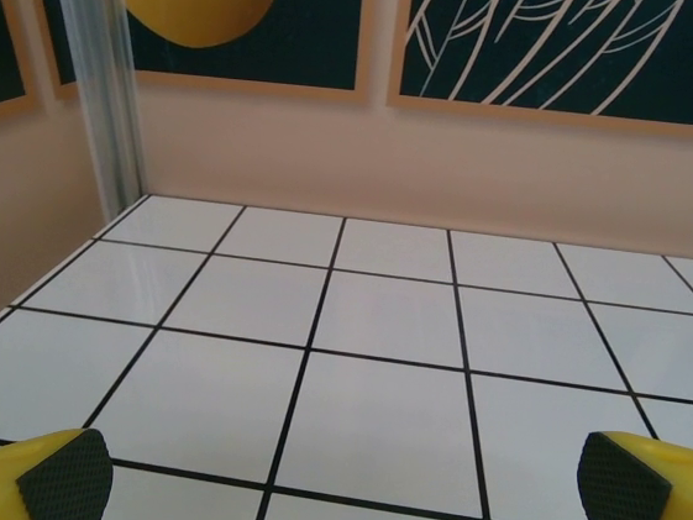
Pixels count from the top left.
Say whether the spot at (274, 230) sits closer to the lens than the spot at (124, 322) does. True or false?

false

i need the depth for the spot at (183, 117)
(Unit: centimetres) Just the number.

49.3

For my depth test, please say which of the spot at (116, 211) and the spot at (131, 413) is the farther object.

spot at (116, 211)

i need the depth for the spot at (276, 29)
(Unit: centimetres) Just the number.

44.6

